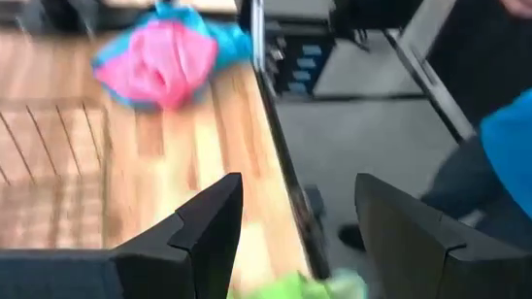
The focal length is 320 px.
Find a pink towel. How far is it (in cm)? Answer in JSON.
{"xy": [160, 59], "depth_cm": 54.1}
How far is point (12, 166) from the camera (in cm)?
43.2
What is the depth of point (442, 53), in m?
2.12
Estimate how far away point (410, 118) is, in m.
2.09
